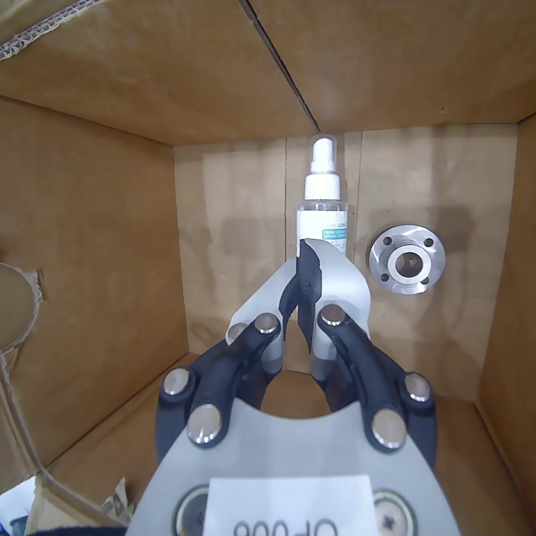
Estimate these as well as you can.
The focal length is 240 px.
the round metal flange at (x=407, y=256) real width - 5.8 cm
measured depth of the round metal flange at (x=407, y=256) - 18.1 cm
